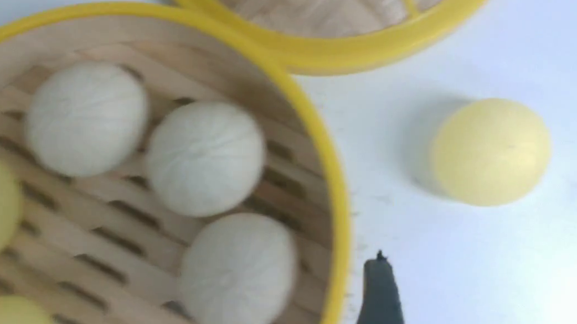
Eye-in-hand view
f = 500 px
* **the surface at 555,281 camera range:** 248 mm
* **the surface at 461,50 camera range:** 268 mm
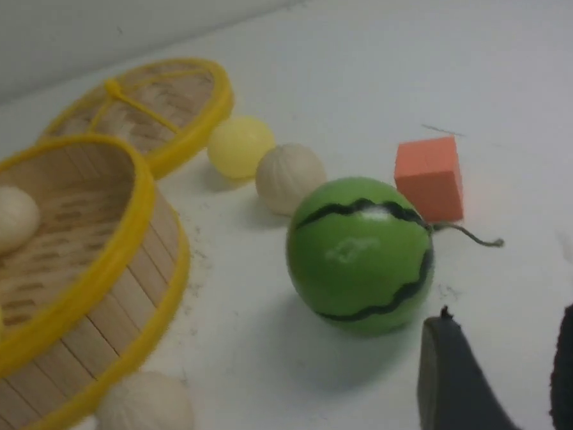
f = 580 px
* **the surface at 181,41 camera range:** 754 mm
* **the surface at 467,384 camera range:** 89 mm
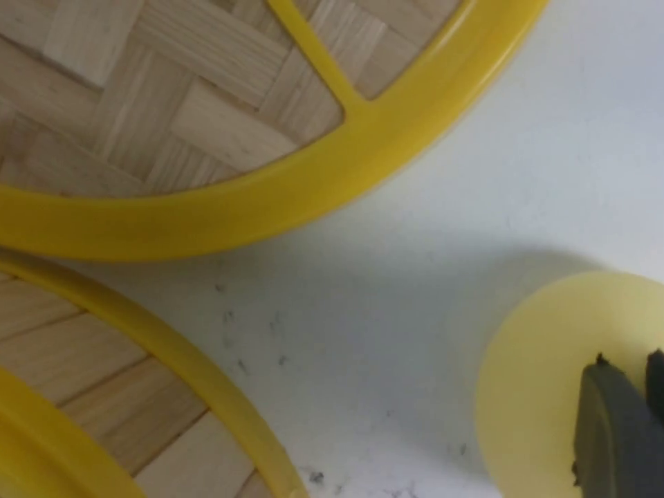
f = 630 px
* **the surface at 73,146 camera range:** 142 mm
* **the surface at 63,243 camera range:** 149 mm
